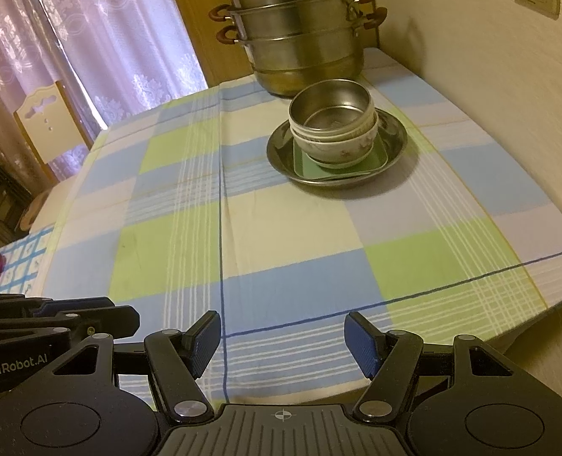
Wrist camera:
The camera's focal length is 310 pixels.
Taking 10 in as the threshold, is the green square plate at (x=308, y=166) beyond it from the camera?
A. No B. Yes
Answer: B
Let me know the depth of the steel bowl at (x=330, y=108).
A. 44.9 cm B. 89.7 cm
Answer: A
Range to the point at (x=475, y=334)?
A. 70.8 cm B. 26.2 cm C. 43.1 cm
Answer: B
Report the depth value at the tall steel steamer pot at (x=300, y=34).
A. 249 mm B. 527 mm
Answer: B
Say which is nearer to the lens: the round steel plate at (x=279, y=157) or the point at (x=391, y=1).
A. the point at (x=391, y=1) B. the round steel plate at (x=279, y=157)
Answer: B
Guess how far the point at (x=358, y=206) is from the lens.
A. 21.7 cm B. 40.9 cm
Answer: B
